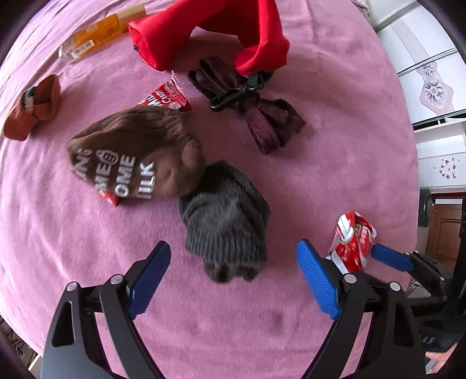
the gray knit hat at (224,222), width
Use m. 0.059 m
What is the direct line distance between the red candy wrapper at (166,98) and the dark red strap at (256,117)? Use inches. 2.7 in
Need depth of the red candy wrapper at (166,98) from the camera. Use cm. 11.0 cm
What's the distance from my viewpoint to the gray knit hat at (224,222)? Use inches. 3.8 in
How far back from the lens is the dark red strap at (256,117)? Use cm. 12.8 cm
